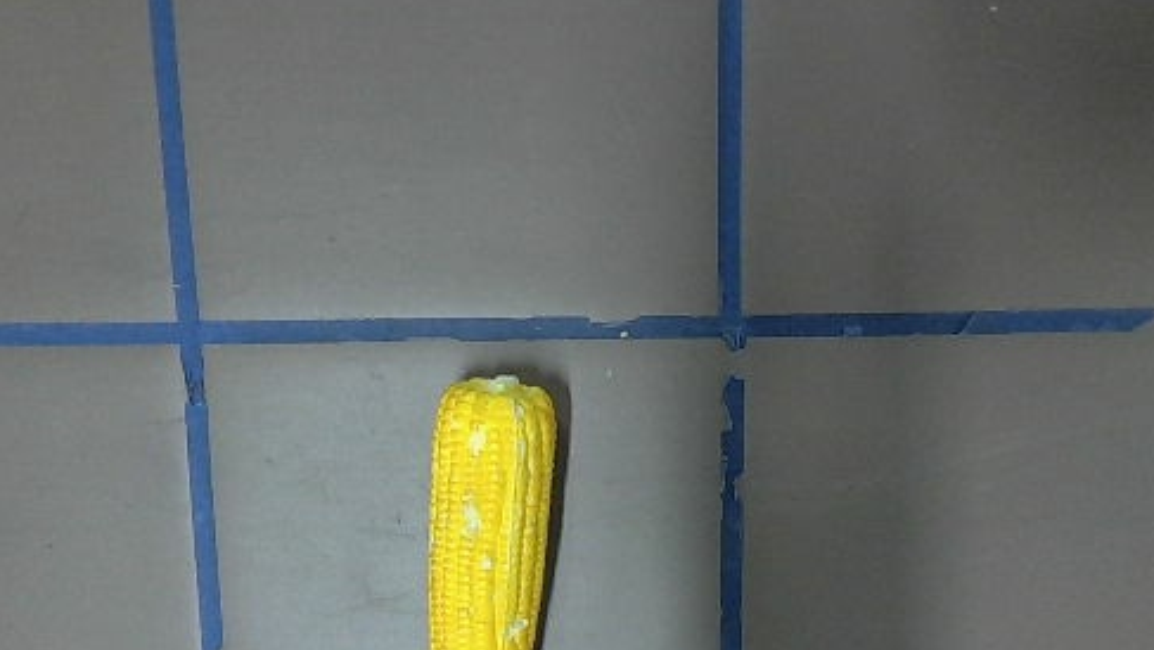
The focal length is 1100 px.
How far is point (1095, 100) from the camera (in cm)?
46.4
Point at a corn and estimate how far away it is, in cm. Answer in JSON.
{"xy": [494, 432], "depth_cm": 45.6}
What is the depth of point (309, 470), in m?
0.495
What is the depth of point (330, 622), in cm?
50.8
